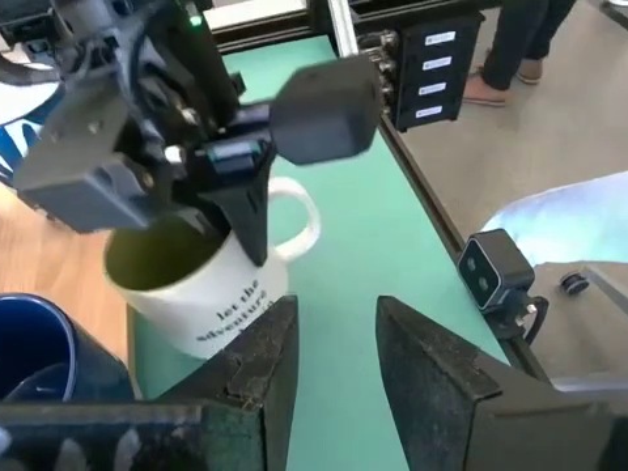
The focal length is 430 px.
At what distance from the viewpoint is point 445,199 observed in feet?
4.81

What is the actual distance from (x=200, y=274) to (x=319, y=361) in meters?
0.12

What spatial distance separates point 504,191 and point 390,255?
1.26m

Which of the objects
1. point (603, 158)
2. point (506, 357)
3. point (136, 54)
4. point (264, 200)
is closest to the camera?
point (136, 54)

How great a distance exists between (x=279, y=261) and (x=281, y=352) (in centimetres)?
21.6

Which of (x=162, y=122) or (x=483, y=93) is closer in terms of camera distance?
(x=162, y=122)

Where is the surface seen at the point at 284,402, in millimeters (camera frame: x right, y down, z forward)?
(-5, 31, 77)

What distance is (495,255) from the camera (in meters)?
0.29

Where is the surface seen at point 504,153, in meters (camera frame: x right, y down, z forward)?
(0.698, -0.300, 1.579)

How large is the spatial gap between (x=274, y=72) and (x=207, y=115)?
0.39 m

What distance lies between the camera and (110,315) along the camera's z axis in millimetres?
292

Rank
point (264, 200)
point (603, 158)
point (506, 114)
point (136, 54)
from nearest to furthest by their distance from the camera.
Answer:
point (136, 54), point (264, 200), point (603, 158), point (506, 114)

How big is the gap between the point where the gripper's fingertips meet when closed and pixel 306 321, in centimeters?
22.4

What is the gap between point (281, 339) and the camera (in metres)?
0.08

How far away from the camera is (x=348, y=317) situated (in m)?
0.33

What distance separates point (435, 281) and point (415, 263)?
22mm

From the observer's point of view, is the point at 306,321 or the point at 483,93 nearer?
the point at 306,321

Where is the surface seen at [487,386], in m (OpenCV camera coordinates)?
(0.025, 0.022, 0.062)

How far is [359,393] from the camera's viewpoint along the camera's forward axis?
29.3 centimetres

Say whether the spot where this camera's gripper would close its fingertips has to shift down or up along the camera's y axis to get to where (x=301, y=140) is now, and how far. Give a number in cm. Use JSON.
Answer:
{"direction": "up", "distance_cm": 5.8}

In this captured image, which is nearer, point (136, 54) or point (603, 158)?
point (136, 54)

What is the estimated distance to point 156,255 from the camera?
0.965ft

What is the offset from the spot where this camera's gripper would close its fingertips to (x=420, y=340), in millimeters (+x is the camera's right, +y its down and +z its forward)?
(13, -1, -31)

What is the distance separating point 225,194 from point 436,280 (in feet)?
0.66

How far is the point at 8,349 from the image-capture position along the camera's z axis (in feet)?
0.76

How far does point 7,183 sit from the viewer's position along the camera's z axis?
309 millimetres

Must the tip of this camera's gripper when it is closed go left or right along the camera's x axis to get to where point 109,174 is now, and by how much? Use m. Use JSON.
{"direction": "left", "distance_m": 0.073}
